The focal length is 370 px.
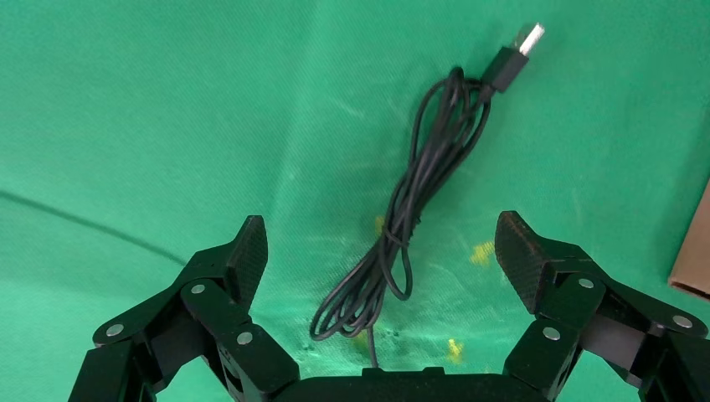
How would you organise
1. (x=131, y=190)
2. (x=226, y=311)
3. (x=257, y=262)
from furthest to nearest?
1. (x=131, y=190)
2. (x=257, y=262)
3. (x=226, y=311)

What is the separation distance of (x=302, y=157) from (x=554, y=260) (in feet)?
0.366

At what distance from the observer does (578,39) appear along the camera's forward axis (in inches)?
7.21

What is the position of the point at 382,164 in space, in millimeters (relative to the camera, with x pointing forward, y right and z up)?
(178, 12, 20)

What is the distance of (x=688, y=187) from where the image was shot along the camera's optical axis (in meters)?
0.213

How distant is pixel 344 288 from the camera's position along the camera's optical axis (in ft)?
0.593

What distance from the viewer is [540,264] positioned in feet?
0.368

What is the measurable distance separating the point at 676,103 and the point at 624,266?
9.6cm

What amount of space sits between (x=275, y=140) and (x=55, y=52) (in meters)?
0.092

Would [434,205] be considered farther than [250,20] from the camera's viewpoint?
Yes

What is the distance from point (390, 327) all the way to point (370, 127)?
105 mm

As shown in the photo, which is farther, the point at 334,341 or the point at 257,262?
the point at 334,341

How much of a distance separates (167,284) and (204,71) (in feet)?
0.324

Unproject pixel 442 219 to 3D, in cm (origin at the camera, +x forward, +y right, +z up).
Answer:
(18.9, 4.4, -0.8)

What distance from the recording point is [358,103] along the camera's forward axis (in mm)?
170

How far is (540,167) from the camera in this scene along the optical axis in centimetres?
19.3

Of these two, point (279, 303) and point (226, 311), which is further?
point (279, 303)

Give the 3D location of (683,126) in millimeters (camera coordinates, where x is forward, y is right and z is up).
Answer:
(204, 184, 45)

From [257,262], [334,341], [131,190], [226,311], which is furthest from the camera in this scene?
[334,341]

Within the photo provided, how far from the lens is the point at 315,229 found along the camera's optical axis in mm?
178

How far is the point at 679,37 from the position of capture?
0.632ft

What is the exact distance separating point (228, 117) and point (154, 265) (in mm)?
77

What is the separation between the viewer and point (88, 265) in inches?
6.42
